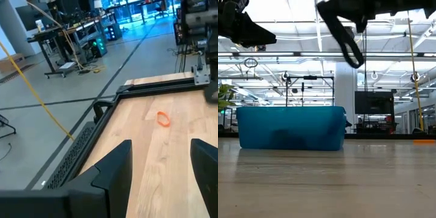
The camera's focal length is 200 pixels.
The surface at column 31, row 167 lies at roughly 200 cm from the camera.
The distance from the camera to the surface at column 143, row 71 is 330 cm.
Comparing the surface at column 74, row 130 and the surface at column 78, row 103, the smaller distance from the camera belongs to the surface at column 74, row 130.
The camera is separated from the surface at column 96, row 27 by 511 cm.
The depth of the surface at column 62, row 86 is 383 cm.
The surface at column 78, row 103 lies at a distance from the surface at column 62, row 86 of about 102 cm.
